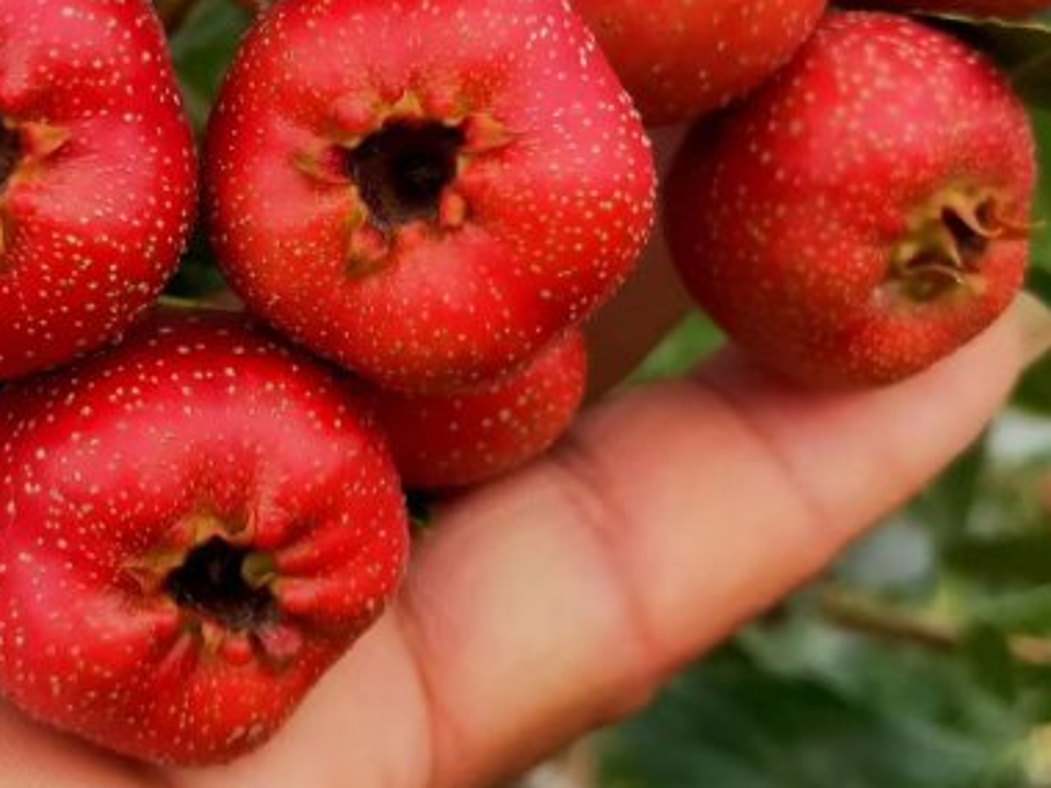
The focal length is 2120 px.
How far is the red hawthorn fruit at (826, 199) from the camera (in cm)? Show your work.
Endpoints: (850, 10), (850, 391)
True size ≈ 2.3 cm
Size in the image = 391 − 10 = 381 px
Distance from the camera = focal length × true size ÷ size in the image = 2120 × 2.3 ÷ 381 = 12.8 cm
